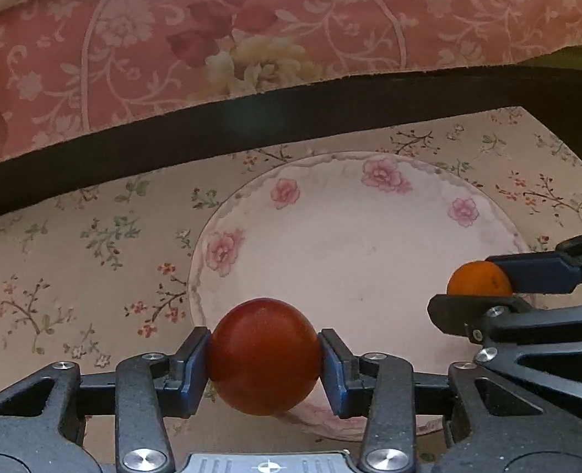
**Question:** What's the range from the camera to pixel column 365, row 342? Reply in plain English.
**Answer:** Seen from the camera, pixel column 365, row 342 lies at a depth of 202 mm.

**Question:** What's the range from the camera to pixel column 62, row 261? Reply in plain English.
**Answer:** Seen from the camera, pixel column 62, row 261 lies at a depth of 254 mm.

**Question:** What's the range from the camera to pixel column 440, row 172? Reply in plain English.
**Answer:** Seen from the camera, pixel column 440, row 172 lies at a depth of 247 mm.

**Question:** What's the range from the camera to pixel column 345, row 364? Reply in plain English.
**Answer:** Seen from the camera, pixel column 345, row 364 lies at a depth of 112 mm.

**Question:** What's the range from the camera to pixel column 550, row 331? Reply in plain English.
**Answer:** Seen from the camera, pixel column 550, row 331 lies at a depth of 103 mm.

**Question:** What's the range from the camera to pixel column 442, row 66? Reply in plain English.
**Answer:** Seen from the camera, pixel column 442, row 66 lies at a depth of 303 mm.

